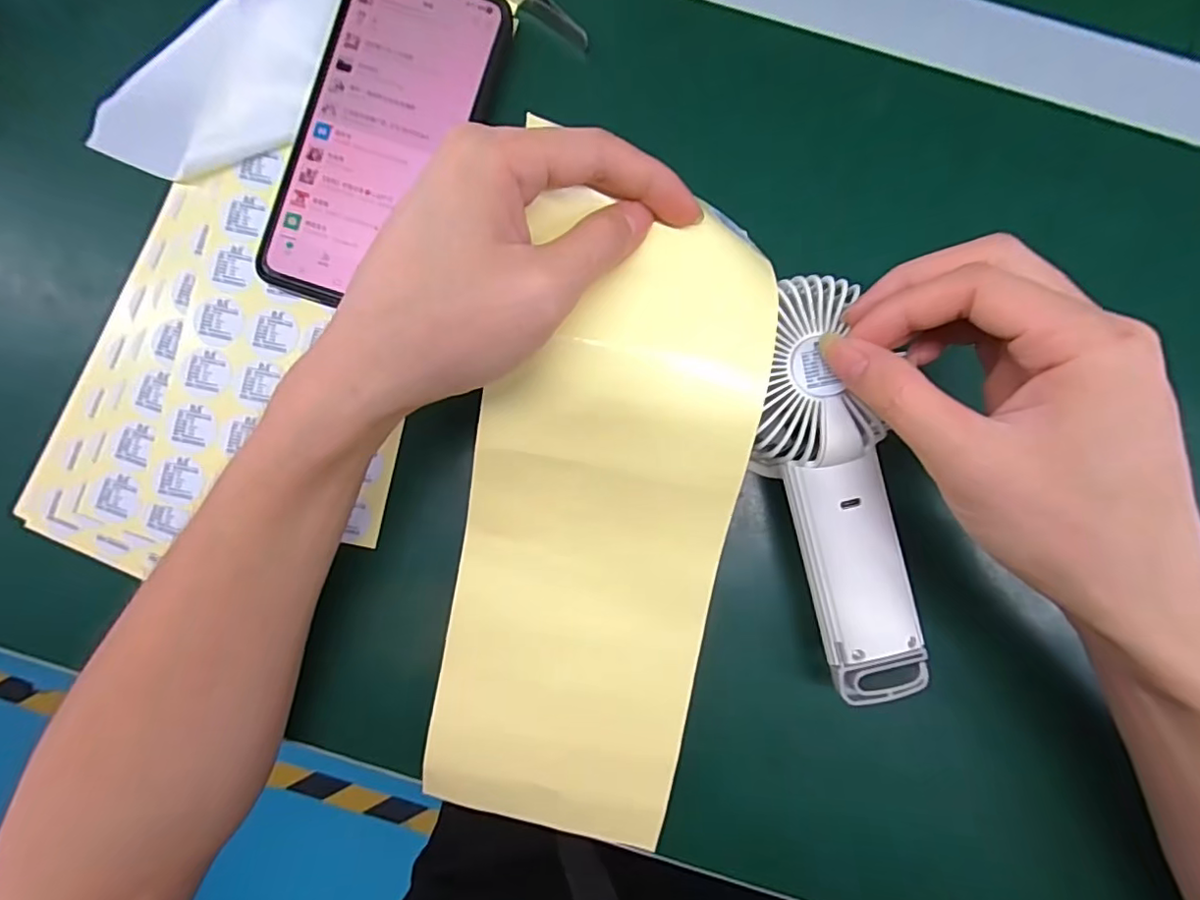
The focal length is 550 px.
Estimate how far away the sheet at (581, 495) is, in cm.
23.2
